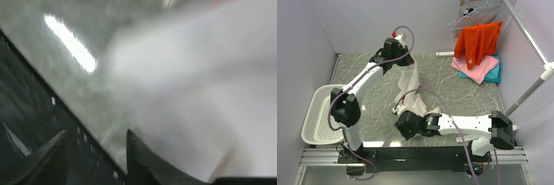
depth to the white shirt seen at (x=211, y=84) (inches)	9.0
